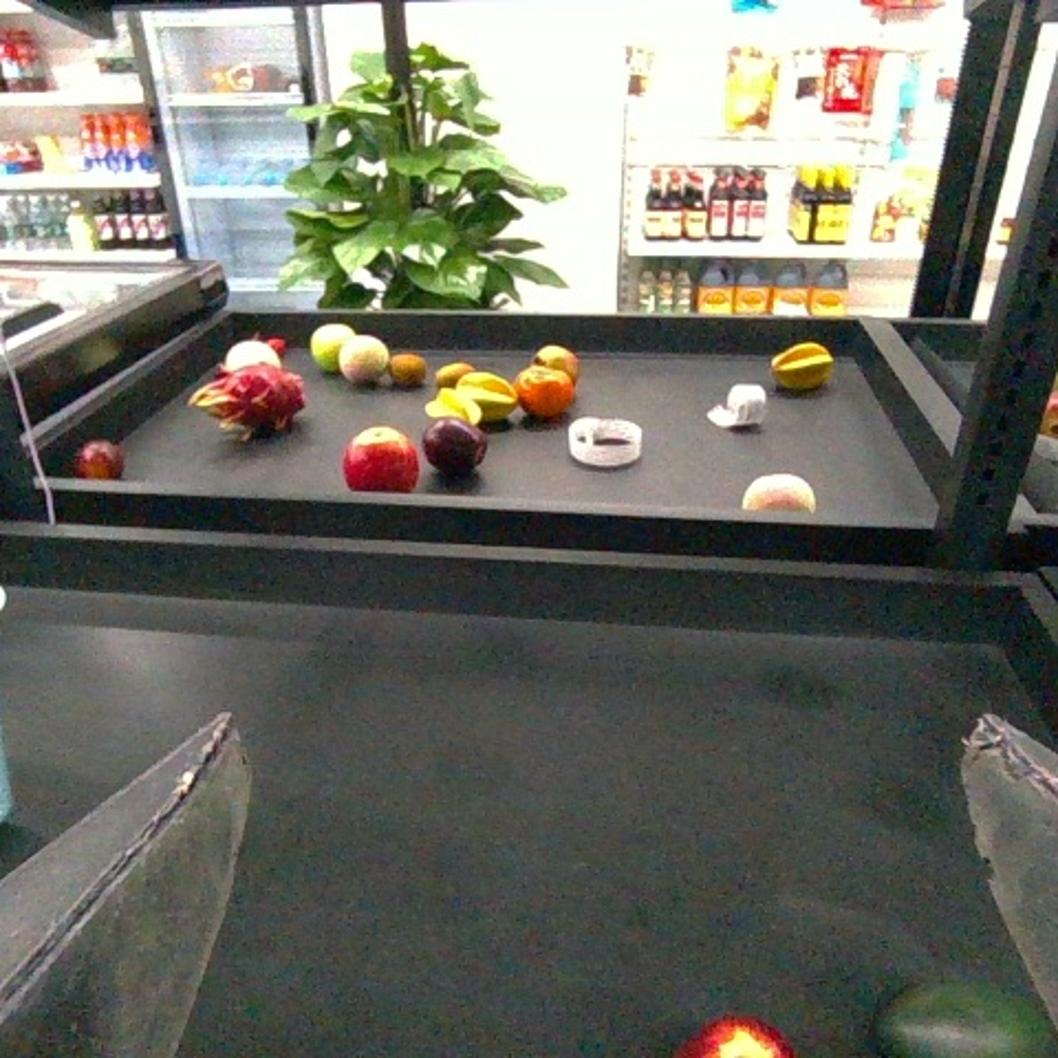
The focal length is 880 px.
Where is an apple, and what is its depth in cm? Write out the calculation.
Position in the image: (378, 461)
Endpoints: (345, 457), (417, 460)
Apparent size = √((417 − 345)² + (460 − 457)²) = 72 px
Physical size ≈ 8.9 cm
Depth = focal length × physical size ÷ apparent size = 880 × 8.9 ÷ 72 = 108.8 cm
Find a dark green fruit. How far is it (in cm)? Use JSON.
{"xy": [933, 1019], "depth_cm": 48.4}
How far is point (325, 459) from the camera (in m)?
1.20
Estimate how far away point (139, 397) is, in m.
1.30
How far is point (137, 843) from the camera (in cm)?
7.6
